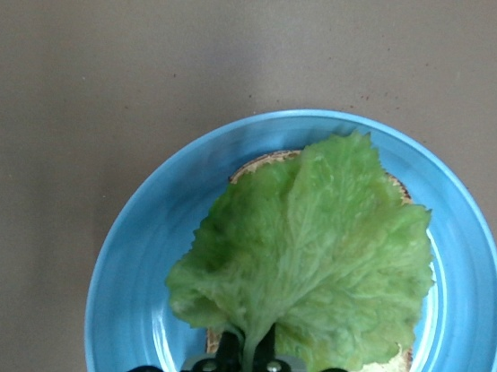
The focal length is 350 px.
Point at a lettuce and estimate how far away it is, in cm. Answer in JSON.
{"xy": [311, 248], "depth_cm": 13.9}
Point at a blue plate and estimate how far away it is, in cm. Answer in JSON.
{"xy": [132, 329], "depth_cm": 15.8}
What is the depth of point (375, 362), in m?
0.15
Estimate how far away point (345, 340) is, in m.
0.14
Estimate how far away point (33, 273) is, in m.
0.17
